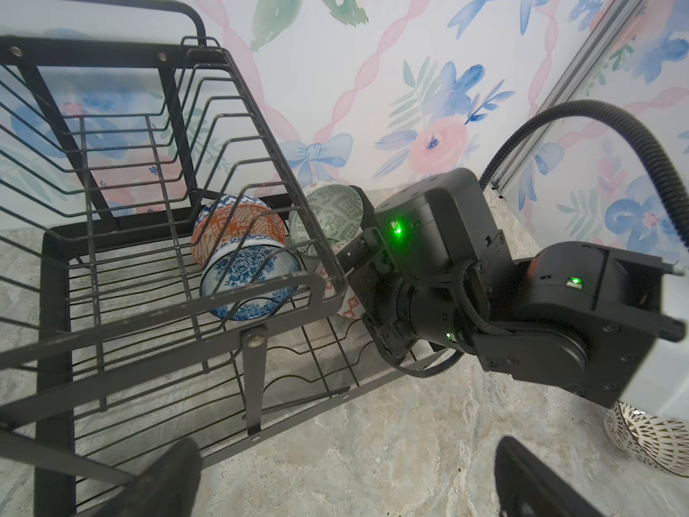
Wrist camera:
> Would the gripper have to move left or right to meet the dish rack at (57, 274)?
(a) left
(b) right
a
> Find the distance between the dish rack at (57, 274) and the camera.
(a) 553 mm
(b) 340 mm
(c) 209 mm
(d) 128 mm
b
